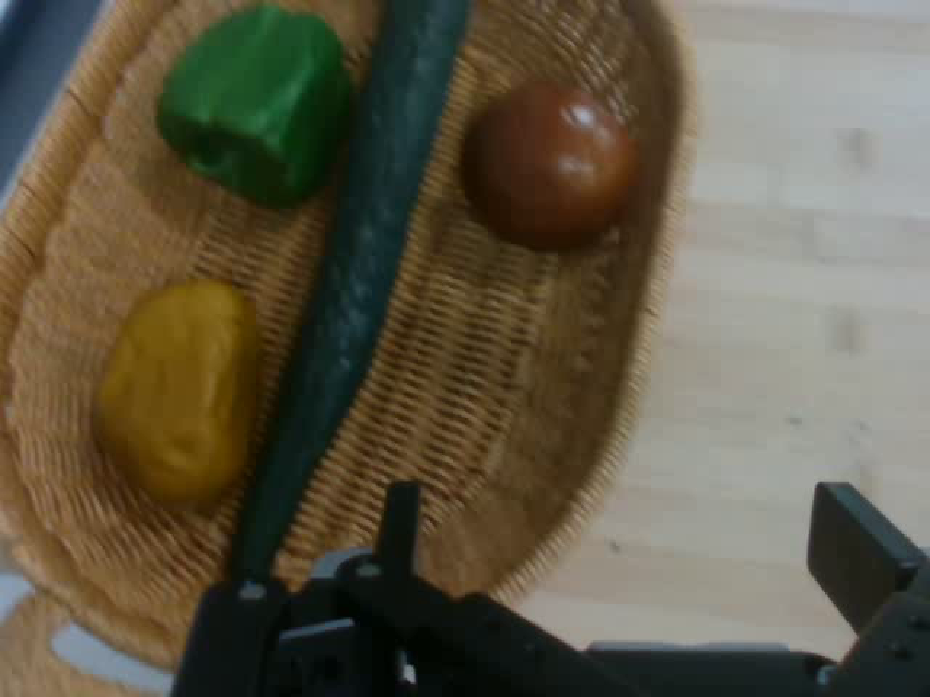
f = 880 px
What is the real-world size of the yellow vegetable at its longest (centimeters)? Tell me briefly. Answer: Based on the photo, the length of the yellow vegetable is estimated at 9.5 cm.
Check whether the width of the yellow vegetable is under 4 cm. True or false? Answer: false
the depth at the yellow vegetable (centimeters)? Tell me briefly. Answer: The yellow vegetable appears at a camera distance of 36.0 cm.
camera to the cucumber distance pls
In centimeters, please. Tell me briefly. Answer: The cucumber is at a depth of 37.7 cm.
